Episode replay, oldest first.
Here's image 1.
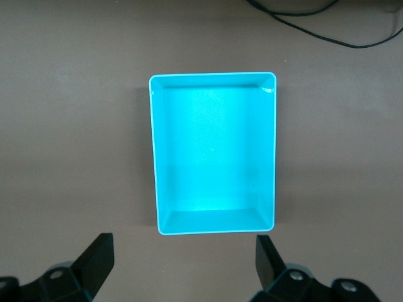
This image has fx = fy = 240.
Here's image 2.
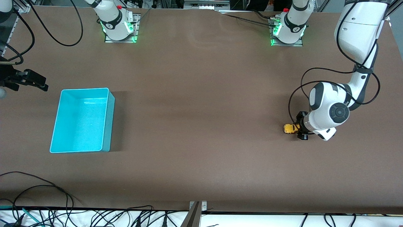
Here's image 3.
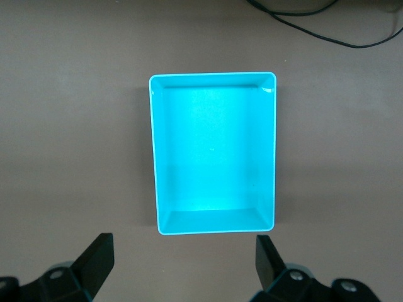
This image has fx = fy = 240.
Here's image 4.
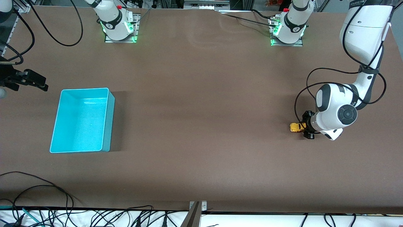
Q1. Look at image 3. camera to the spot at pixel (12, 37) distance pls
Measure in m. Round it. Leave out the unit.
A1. 0.52

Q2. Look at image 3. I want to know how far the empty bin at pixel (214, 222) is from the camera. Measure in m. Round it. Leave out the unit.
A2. 0.52

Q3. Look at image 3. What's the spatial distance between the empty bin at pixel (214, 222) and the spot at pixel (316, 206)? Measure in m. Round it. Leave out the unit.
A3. 0.26

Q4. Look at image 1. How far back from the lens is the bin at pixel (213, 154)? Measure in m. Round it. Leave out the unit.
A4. 0.57

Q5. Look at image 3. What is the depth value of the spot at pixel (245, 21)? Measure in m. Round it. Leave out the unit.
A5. 0.53

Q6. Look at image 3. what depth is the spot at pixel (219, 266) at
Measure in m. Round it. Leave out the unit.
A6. 0.61

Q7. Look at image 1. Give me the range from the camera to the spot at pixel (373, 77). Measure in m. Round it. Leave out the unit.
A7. 0.55

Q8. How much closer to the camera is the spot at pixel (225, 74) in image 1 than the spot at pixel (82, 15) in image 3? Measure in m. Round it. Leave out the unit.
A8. 0.07

